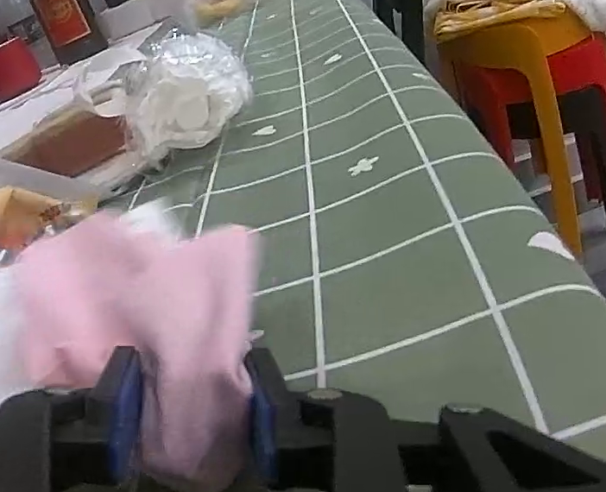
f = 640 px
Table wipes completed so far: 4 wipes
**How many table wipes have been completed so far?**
4 wipes

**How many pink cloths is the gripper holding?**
It is holding one pink cloth.

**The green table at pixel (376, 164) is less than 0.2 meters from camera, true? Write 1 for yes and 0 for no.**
0

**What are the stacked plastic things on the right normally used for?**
They are stools, normally used for sitting on.

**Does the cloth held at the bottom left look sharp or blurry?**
Blurry

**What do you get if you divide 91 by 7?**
13

